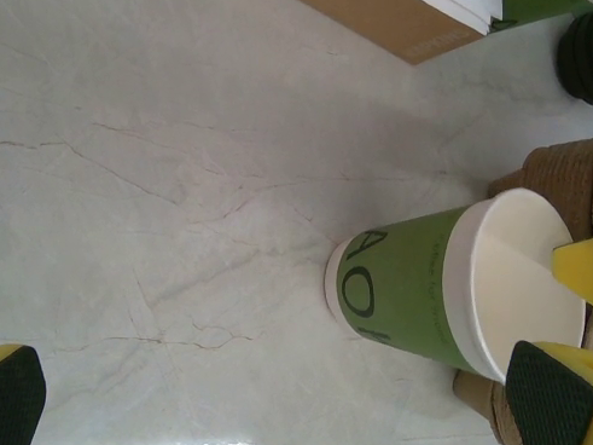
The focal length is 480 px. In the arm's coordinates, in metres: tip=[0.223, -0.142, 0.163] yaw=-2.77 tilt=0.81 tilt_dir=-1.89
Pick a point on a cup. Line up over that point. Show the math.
Cup: pixel (422, 290)
Where the gripper would land: (91, 304)
Gap right in the picture: about 0.119 m
Gap up in the picture: about 0.006 m
Picture right, in the arm's axes = (cos(yaw), sin(yaw)) = (cos(-2.77), sin(-2.77)) = (-0.932, -0.363)
Picture up, in the arm's axes = (-sin(yaw), cos(yaw)) = (0.363, -0.932)
Move = gap right * picture right + gap up * picture up = 0.119 * (-0.932, -0.363) + 0.006 * (0.363, -0.932) = (-0.109, -0.049) m
Target = tip + move = (0.223, -0.142) + (-0.109, -0.049) = (0.114, -0.191) m
Distance to move = sqrt((-0.109)^2 + (-0.049)^2) = 0.120 m
Already lined up (within 0.02 m)? 0.120 >= 0.02, so no
